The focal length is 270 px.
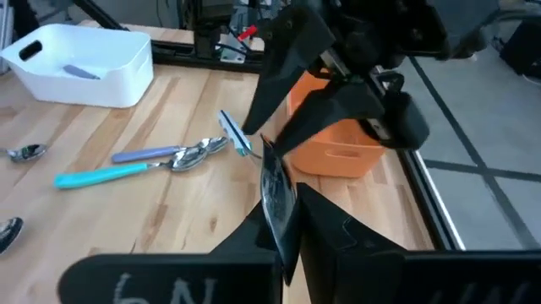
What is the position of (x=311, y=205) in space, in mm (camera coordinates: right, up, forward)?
(13, -17, 84)

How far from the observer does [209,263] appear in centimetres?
3.4

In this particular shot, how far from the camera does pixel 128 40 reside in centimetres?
51.3

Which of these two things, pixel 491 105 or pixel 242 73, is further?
pixel 491 105

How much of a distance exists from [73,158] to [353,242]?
0.44 metres

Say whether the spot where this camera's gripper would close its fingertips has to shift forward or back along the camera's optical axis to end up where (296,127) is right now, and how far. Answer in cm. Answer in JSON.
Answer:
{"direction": "forward", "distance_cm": 7.3}

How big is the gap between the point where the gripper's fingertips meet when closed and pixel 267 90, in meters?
0.08

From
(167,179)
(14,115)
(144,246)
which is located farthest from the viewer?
(14,115)

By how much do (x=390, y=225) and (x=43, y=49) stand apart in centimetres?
64.4

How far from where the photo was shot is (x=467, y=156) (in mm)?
1740

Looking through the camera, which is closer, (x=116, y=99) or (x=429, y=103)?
(x=116, y=99)

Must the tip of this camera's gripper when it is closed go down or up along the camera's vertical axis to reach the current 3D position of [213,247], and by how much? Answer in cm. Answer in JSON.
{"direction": "down", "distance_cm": 9.5}

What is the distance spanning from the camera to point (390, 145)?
8.55 inches

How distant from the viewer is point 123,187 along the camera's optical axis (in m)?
0.36

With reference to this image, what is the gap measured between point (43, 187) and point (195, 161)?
0.19m

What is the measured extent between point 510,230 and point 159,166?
1.73 m

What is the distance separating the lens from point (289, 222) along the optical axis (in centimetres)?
7.9

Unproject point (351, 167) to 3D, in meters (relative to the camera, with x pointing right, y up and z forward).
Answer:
(0.114, -0.025, 0.378)

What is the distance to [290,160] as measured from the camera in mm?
421

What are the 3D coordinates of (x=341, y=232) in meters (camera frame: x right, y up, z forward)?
(0.018, -0.020, 0.067)

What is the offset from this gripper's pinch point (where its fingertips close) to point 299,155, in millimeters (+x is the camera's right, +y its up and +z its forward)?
(32, 10, 270)

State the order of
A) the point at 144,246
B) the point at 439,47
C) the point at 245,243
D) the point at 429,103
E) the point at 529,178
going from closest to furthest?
1. the point at 245,243
2. the point at 439,47
3. the point at 144,246
4. the point at 529,178
5. the point at 429,103

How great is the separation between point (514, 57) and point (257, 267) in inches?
148.57

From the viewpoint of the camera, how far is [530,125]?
6.742 ft

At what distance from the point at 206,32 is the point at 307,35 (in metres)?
0.45

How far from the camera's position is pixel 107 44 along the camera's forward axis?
0.52 meters

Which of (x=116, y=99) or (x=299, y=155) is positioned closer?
(x=299, y=155)
